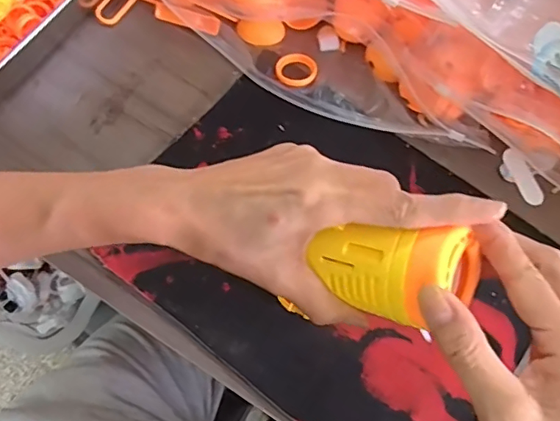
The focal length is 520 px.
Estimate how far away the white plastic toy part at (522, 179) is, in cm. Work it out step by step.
Endpoints: (502, 155), (543, 200)
Actual size ≈ 5.2 cm
Size in the image = sqrt((543 - 502)^2 + (200 - 155)^2) = 61 px
Depth = focal length * actual size / size in the image = 520 * 5.2 / 61 = 44.3 cm
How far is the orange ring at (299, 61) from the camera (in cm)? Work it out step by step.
Endpoints: (274, 70), (318, 70)
Actual size ≈ 3.9 cm
Size in the image = 318 - 274 = 44 px
Depth = focal length * actual size / size in the image = 520 * 3.9 / 44 = 46.1 cm
